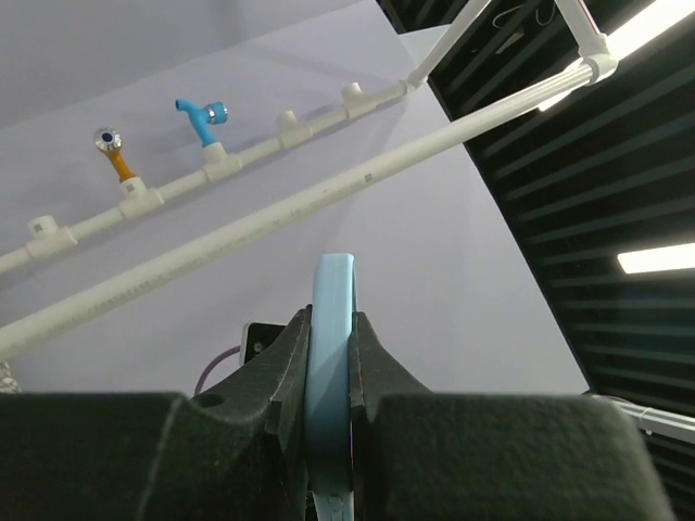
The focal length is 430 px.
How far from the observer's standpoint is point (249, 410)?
0.066 m

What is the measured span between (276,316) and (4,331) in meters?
0.487

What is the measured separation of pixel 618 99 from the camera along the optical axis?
1.836m

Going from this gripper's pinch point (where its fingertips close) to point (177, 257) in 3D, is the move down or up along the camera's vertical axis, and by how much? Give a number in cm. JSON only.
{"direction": "up", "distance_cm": 2.6}

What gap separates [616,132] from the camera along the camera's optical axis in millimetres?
1921

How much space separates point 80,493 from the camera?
0.029 m

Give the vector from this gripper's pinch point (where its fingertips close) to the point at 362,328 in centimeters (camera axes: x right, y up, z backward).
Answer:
(1.0, 0.1, 2.7)

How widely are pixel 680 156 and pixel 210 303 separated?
1.945 metres

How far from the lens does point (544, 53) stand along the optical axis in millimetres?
2020

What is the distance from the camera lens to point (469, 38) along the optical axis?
2393 mm

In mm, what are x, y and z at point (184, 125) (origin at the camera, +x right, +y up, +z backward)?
(-318, 268, -806)

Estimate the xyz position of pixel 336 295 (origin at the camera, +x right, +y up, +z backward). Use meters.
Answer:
(-0.005, -0.009, -0.132)

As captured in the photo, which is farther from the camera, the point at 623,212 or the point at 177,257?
the point at 623,212

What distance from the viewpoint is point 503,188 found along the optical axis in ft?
9.143

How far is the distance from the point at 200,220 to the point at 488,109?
54.3cm

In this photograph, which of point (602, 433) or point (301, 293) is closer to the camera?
point (602, 433)

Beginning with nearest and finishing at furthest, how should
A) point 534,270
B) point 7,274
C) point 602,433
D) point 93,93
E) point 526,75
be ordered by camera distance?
point 602,433, point 7,274, point 93,93, point 526,75, point 534,270

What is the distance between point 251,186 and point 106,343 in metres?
0.379

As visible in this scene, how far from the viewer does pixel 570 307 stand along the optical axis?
2818mm

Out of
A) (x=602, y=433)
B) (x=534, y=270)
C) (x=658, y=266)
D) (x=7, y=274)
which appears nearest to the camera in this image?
(x=602, y=433)

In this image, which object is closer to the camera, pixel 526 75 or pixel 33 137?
pixel 33 137

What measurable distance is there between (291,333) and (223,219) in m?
0.722

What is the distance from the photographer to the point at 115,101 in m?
0.791

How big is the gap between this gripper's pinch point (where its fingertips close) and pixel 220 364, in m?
0.676

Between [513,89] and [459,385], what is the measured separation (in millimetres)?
2006

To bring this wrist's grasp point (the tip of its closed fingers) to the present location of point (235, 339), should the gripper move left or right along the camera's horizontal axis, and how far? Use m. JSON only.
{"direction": "left", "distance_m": 0.205}

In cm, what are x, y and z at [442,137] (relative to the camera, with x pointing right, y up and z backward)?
(9.7, 13.7, -45.0)
